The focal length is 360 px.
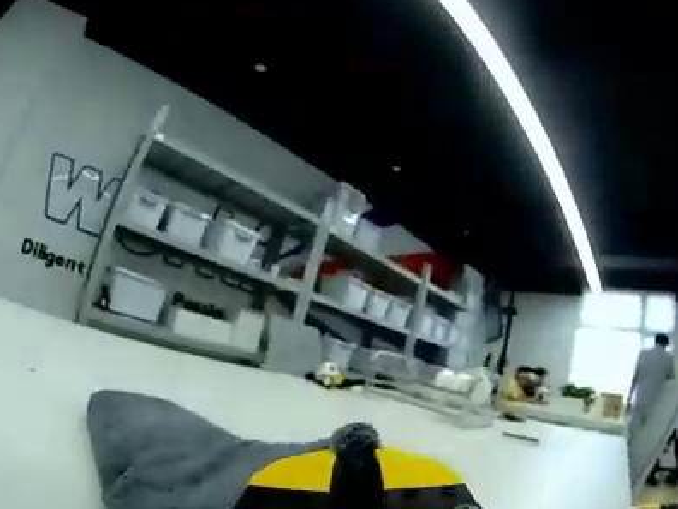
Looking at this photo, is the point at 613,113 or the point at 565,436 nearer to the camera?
the point at 565,436

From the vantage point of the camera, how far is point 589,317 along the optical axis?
4760mm

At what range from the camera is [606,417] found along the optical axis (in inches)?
102.02

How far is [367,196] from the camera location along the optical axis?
4150 millimetres

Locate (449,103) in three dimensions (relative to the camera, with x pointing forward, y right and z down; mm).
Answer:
(2602, 852, -1207)

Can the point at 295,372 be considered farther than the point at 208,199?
No

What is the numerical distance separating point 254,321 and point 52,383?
2.370 metres

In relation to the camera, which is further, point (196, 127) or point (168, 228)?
point (196, 127)

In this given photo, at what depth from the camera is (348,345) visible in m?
3.179

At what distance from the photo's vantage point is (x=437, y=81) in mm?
2412

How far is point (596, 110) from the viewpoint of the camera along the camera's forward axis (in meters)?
2.159

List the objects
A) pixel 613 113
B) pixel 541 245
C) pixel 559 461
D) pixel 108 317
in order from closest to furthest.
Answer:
pixel 559 461 → pixel 108 317 → pixel 613 113 → pixel 541 245

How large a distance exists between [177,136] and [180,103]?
0.997 ft

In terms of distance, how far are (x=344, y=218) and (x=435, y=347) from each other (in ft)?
6.753

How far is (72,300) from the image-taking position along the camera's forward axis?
2.095 m

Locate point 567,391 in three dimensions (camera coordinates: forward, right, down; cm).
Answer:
(317.8, 249.9, 144.2)

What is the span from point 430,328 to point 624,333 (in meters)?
3.523

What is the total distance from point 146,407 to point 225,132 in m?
3.106

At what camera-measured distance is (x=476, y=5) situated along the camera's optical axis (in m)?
1.360

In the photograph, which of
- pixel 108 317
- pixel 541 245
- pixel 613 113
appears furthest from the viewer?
pixel 541 245

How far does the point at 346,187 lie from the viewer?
3.153m

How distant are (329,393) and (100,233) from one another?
2172mm

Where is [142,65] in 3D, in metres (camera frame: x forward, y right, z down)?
(2.417, -1.634, -1.611)
